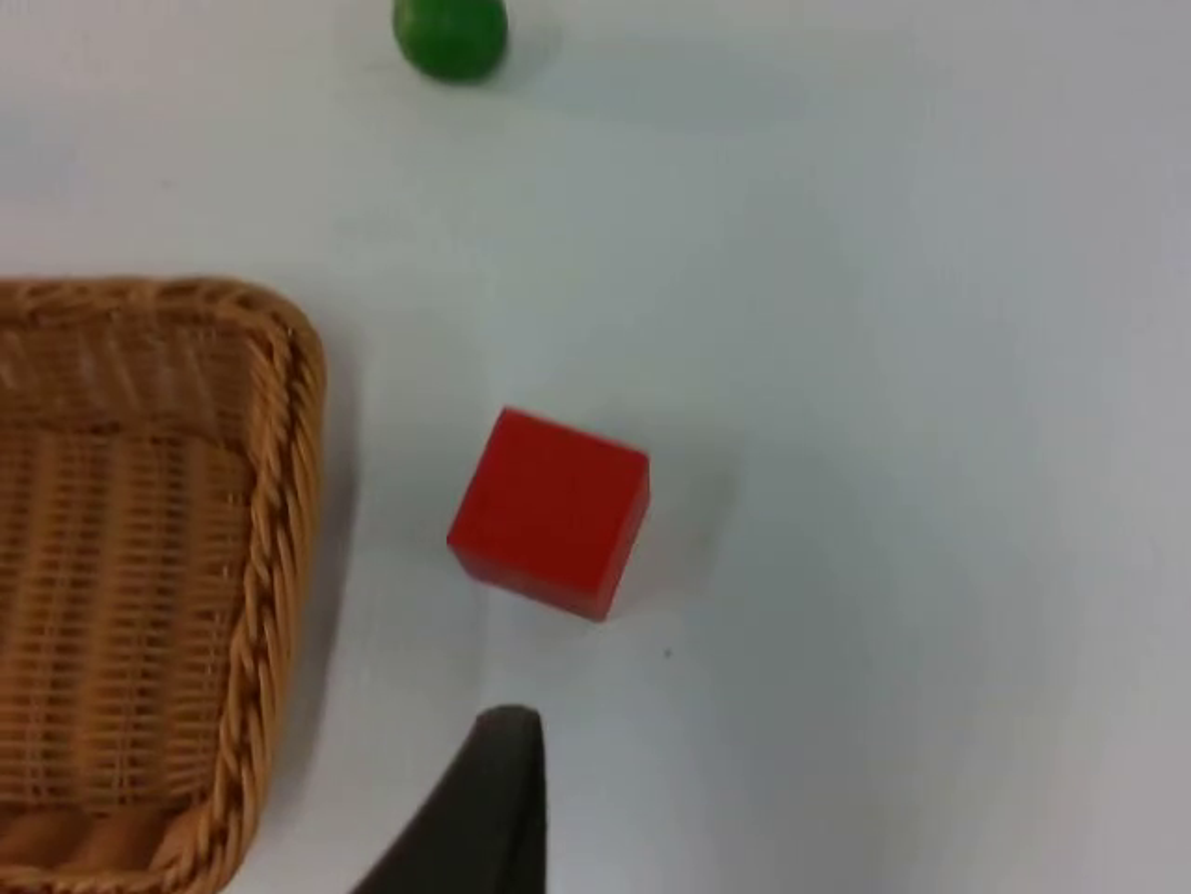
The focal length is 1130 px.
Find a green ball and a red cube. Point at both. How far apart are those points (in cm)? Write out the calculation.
Green ball: pixel (453, 38), depth ~ 43.0 cm
Red cube: pixel (555, 498), depth ~ 34.5 cm
Gap in the image plane ~ 17.7 cm
Depth gap = 43.0 - 34.5 = 8.5 cm
Total distance = sqrt(gap in the image plane**2 + depth gap**2) = sqrt(17.7**2 + 8.5**2) = 19.6 cm
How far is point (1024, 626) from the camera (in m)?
0.37
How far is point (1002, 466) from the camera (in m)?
0.39
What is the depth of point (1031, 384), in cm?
40.3
